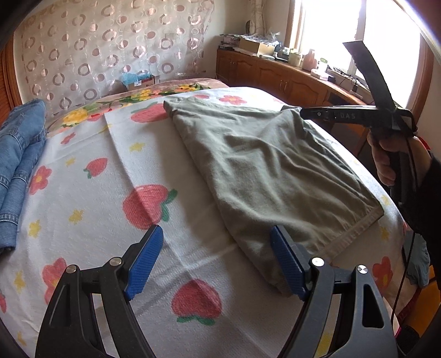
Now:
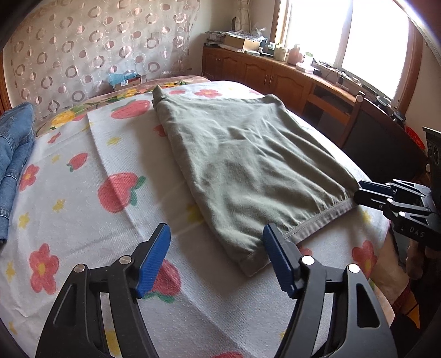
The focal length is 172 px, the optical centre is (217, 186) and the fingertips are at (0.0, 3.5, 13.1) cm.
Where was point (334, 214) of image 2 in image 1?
[358, 230]
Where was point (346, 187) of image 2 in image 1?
[366, 202]
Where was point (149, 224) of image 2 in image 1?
[186, 244]
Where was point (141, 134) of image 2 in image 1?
[163, 141]
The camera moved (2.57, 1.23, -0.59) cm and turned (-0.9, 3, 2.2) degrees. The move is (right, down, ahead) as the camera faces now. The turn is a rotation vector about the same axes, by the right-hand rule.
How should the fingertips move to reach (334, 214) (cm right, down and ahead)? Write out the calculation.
Match in image 1: (358, 230)
Lens distortion: too large to triangulate
Estimated depth: about 14.2 cm
Right of the camera: about 11.8 cm
Down from the camera: about 2.8 cm
Offset = (right, down, depth) - fingertips = (11.8, 2.8, 14.2) - (0.0, 3.5, 13.1) = (11.8, -0.7, 1.1) cm
Would the fingertips close on that exact spot? no
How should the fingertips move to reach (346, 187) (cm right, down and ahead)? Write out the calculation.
Match in image 1: (366, 202)
Lens distortion: too large to triangulate
Estimated depth: about 16.0 cm
Right of the camera: about 15.2 cm
Down from the camera: about 0.2 cm
Offset = (right, down, depth) - fingertips = (15.2, 0.2, 16.0) - (0.0, 3.5, 13.1) = (15.2, -3.3, 2.9) cm
Would the fingertips close on that exact spot? no
